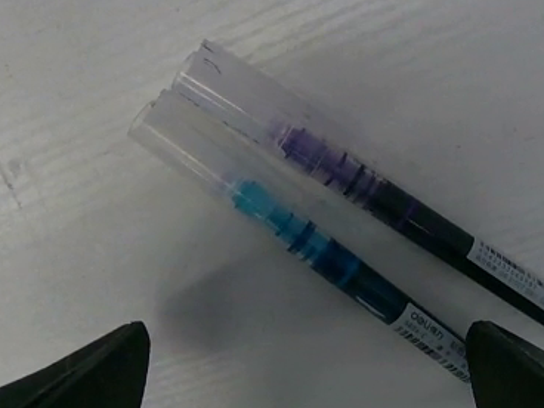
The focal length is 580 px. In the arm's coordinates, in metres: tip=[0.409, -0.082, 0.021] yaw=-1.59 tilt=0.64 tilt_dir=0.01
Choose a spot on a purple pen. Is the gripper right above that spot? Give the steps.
Purple pen: pixel (419, 221)
Where the gripper would land: (307, 299)
Gap right in the image ≈ 0.028 m
Gap up in the image ≈ 0.023 m
Image right, in the arm's axes = (cos(yaw), sin(yaw)) = (cos(-1.59), sin(-1.59)) = (-0.019, -1.000)
Image up, in the arm's axes = (-sin(yaw), cos(yaw)) = (1.000, -0.019)
Move = gap right × image right + gap up × image up = 0.028 × (-0.019, -1.000) + 0.023 × (1.000, -0.019) = (0.022, -0.028) m
Target = tip + move = (0.409, -0.082) + (0.022, -0.028) = (0.431, -0.110) m
Length of the move = √(0.022² + (-0.028)²) = 0.036 m
Lined up (within 0.02 m)? 0.036 ≥ 0.02, so no
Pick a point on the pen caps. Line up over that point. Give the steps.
Pen caps: pixel (197, 151)
Where the gripper would land: (307, 299)
Gap right in the image ≈ -0.028 m
Gap up in the image ≈ 0.039 m
Image right, in the arm's axes = (cos(yaw), sin(yaw)) = (cos(-1.59), sin(-1.59)) = (-0.019, -1.000)
Image up, in the arm's axes = (-sin(yaw), cos(yaw)) = (1.000, -0.019)
Move = gap right × image right + gap up × image up = -0.028 × (-0.019, -1.000) + 0.039 × (1.000, -0.019) = (0.040, 0.027) m
Target = tip + move = (0.409, -0.082) + (0.040, 0.027) = (0.449, -0.055) m
Length of the move = √(0.040² + 0.027²) = 0.048 m
Lined up before moving (within 0.02 m)? 0.048 ≥ 0.02, so no
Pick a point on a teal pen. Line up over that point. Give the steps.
Teal pen: pixel (323, 259)
Where the gripper would land: (307, 299)
Gap right in the image ≈ 0.004 m
Gap up in the image ≈ 0.012 m
Image right, in the arm's axes = (cos(yaw), sin(yaw)) = (cos(-1.59), sin(-1.59)) = (-0.019, -1.000)
Image up, in the arm's axes = (-sin(yaw), cos(yaw)) = (1.000, -0.019)
Move = gap right × image right + gap up × image up = 0.004 × (-0.019, -1.000) + 0.012 × (1.000, -0.019) = (0.012, -0.004) m
Target = tip + move = (0.409, -0.082) + (0.012, -0.004) = (0.421, -0.086) m
Length of the move = √(0.012² + (-0.004)²) = 0.013 m
Lined up before moving (within 0.02 m)? 0.013 < 0.02, so yes
